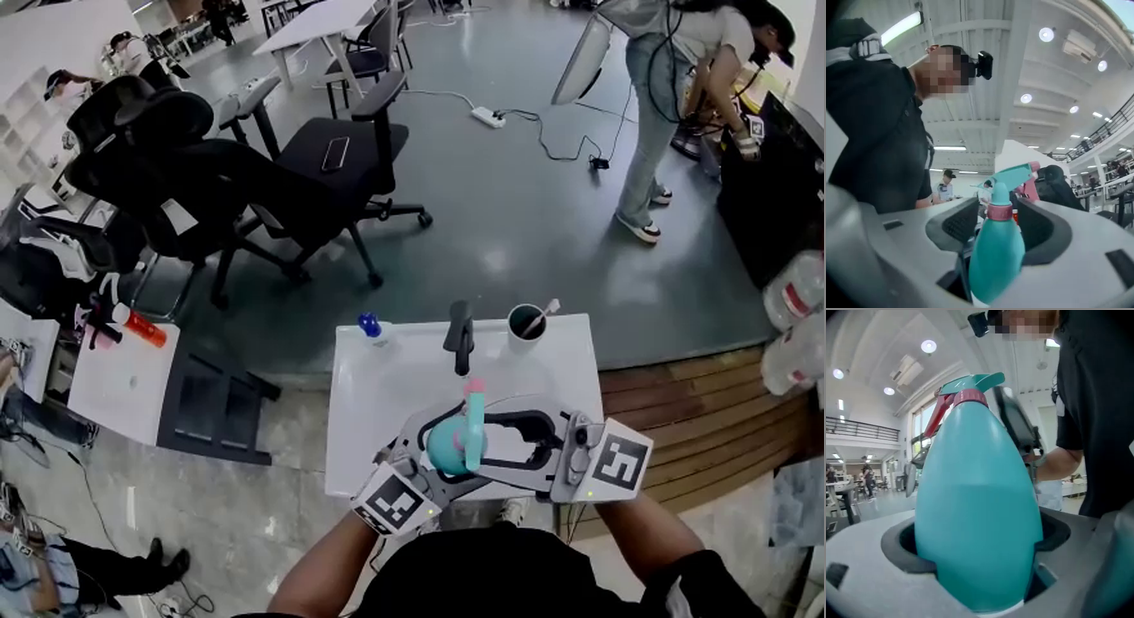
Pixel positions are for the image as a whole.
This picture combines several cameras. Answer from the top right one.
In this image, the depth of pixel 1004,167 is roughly 3.40m.
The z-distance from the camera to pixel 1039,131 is 6.09m.
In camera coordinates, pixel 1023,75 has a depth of 3.01m.
